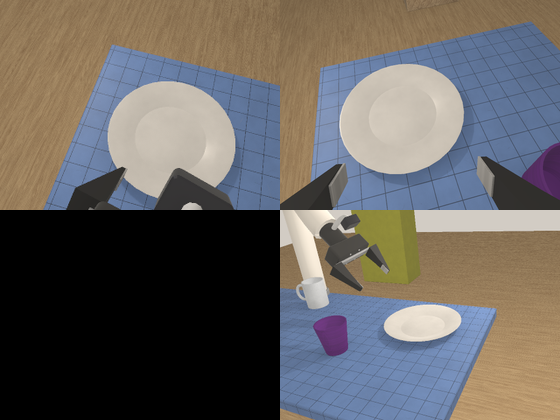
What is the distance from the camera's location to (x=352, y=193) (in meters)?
0.27

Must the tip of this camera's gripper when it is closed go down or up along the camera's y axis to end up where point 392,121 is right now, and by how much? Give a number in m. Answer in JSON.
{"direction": "up", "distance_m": 0.022}

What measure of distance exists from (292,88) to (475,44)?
139.3 centimetres

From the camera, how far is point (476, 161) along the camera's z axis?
0.28m

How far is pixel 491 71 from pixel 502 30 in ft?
0.47

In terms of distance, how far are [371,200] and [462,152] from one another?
0.517ft

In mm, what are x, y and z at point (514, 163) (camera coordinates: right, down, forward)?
(146, 91, 271)

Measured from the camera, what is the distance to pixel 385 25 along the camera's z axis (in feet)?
5.32

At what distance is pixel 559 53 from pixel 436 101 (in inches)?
11.75

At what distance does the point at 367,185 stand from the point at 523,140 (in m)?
0.26

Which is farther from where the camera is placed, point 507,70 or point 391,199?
point 507,70

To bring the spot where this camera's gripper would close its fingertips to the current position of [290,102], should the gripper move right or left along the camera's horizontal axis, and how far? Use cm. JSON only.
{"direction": "left", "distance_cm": 90.3}

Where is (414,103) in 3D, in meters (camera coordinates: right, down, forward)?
(-0.011, -0.004, 0.337)

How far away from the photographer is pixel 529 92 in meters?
0.34

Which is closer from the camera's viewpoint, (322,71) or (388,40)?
(322,71)

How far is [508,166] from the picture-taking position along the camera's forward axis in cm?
26.9

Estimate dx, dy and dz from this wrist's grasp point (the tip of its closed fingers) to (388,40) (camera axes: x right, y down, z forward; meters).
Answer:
(-0.268, -0.614, 1.363)

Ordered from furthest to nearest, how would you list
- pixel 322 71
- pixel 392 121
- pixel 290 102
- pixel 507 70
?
pixel 290 102 > pixel 322 71 > pixel 507 70 > pixel 392 121

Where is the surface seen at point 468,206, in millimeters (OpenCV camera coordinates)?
(68, 142, 246)

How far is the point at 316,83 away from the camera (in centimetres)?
130.6

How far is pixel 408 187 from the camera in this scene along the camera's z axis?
0.26 meters

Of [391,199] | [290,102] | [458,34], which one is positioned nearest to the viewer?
[391,199]

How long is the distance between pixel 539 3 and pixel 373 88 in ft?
6.46

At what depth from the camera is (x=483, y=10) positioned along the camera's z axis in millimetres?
1632

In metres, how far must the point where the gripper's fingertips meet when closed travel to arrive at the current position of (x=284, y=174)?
1.16

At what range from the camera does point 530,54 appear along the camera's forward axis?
38.7 cm
